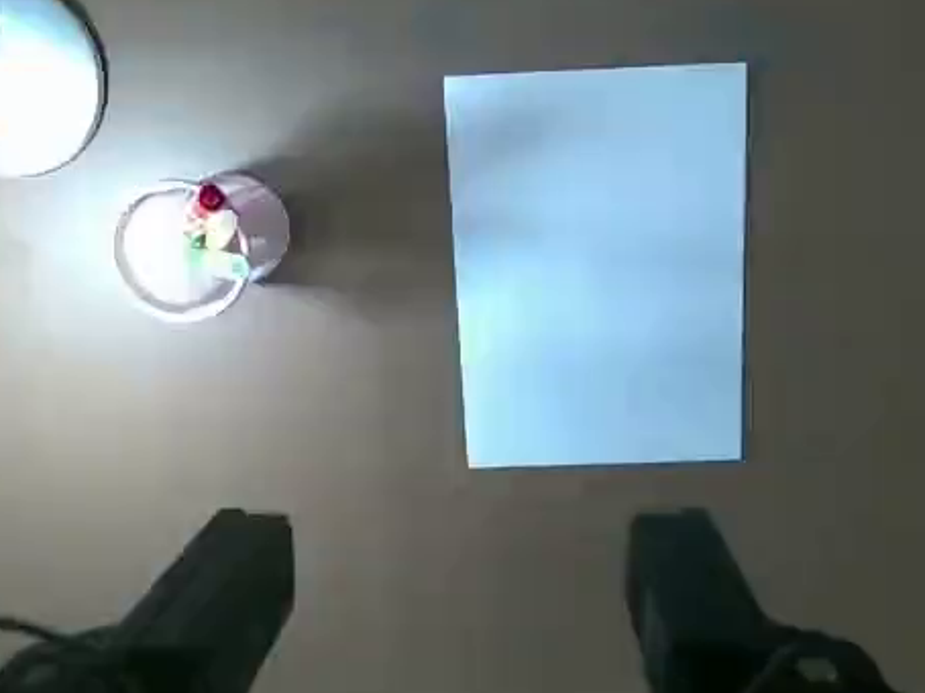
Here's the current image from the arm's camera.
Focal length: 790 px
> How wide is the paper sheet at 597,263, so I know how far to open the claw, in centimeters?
21.2 centimeters
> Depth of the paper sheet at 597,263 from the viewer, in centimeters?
57.8 centimeters
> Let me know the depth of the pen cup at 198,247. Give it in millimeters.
510 millimeters
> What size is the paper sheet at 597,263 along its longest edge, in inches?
11.7 inches
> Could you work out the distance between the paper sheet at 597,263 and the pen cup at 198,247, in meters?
0.274 meters
